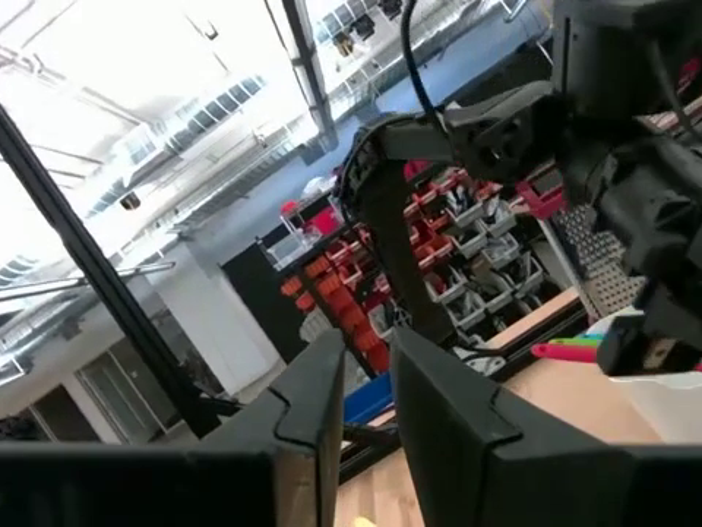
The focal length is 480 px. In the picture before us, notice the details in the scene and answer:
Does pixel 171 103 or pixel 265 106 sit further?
pixel 265 106

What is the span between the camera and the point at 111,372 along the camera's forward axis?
4610mm

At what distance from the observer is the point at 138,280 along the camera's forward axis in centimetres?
492.3

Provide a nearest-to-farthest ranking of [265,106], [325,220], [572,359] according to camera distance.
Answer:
[572,359]
[325,220]
[265,106]

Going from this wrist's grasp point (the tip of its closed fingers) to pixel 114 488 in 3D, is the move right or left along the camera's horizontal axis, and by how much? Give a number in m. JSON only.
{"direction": "left", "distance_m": 0.020}

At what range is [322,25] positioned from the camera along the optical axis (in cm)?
401.8

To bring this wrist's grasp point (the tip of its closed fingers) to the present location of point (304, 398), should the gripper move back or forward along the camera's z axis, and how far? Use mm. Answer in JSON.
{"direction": "back", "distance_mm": 39}

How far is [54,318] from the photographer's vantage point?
4603 mm

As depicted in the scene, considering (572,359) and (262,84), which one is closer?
(572,359)

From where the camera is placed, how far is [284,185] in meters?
4.948

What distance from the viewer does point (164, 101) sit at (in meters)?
3.844

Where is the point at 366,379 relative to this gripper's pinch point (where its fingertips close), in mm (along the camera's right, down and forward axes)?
(87, 704, 2843)

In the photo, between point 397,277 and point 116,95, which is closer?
point 397,277

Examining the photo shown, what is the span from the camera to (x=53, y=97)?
313.0 cm

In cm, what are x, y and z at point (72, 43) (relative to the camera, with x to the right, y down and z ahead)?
(-177.9, -140.6, 288.7)

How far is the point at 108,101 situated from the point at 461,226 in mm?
2850

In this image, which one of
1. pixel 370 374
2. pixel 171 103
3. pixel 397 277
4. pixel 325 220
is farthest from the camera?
pixel 171 103

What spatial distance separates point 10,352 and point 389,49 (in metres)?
4.851

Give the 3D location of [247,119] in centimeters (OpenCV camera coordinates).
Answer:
(-97.6, -135.4, 439.8)

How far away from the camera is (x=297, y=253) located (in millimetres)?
2869

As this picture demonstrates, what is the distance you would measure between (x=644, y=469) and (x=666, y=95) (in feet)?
0.958

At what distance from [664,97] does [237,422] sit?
0.975 ft

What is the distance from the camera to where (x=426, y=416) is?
0.267 feet

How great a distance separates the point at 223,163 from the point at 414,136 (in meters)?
4.552

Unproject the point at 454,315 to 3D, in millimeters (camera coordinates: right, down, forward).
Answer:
(504, 257, 2379)

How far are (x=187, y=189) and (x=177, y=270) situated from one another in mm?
919

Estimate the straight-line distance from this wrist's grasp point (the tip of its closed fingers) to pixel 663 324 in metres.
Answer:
0.215
